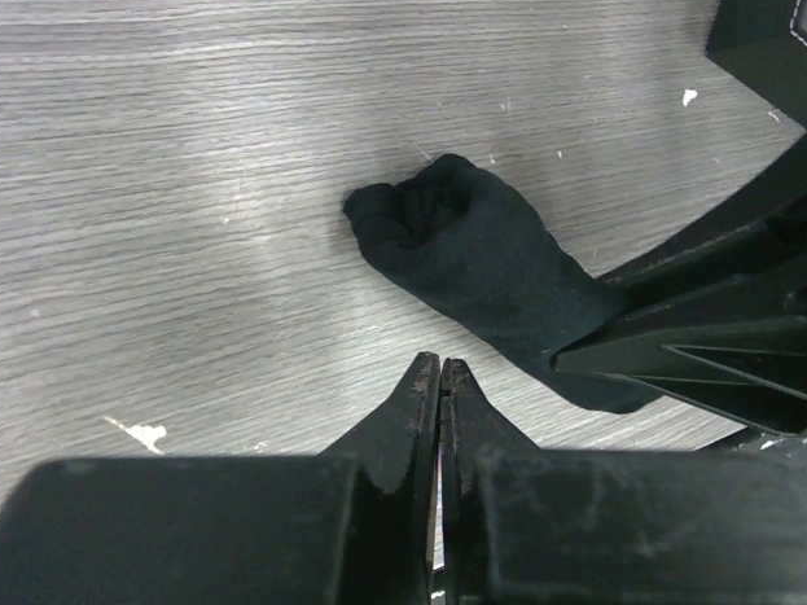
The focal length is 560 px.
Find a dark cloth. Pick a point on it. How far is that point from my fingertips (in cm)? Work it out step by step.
Where the fingertips would meet: at (437, 365), depth ≈ 14.9 cm
Dark cloth: at (452, 235), depth ≈ 16.4 cm
Forward = object depth - fingertip depth = 16.4 - 14.9 = 1.5 cm
Right of the fingertips ≈ 0.4 cm
Down from the fingertips ≈ -3.6 cm
Total distance = √(forward² + right² + down²) = √(1.5² + 0.4² + (-3.6)²) = 3.9 cm
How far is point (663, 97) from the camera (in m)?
0.27
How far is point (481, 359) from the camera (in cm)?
24.6
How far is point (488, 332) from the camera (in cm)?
18.1
